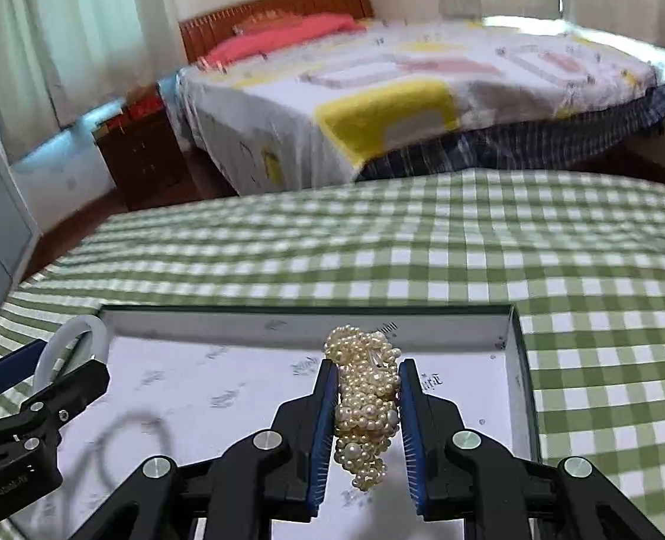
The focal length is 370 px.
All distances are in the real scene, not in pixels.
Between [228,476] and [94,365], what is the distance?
0.424 feet

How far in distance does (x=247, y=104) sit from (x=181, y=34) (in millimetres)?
1794

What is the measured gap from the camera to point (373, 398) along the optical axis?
0.346ft

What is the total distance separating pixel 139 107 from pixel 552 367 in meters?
2.216

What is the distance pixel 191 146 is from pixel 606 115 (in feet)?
7.166

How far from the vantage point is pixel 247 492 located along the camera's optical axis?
5.7cm

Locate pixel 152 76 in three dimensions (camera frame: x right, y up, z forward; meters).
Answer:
(-1.141, 1.197, 1.837)

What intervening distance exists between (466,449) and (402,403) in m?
0.033

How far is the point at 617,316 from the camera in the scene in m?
0.193

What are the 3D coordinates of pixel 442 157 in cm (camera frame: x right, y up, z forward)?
(16.7, 17.5, 52.6)

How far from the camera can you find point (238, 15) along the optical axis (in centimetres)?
191.0

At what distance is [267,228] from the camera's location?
38.4cm

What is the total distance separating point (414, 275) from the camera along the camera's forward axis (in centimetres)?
26.1

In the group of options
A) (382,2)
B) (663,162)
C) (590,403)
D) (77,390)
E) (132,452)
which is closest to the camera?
(77,390)

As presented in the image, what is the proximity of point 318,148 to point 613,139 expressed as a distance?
0.891 m

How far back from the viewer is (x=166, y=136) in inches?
72.54

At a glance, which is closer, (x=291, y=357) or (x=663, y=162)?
(x=291, y=357)

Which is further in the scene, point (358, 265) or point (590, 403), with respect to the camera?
point (358, 265)

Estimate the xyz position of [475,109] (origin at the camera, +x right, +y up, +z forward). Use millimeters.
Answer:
(221, 258, 508)

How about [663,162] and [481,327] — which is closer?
[481,327]

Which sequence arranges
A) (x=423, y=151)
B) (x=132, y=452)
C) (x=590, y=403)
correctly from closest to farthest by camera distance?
1. (x=590, y=403)
2. (x=132, y=452)
3. (x=423, y=151)

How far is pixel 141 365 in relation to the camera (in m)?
0.260

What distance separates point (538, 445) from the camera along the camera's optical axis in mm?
124
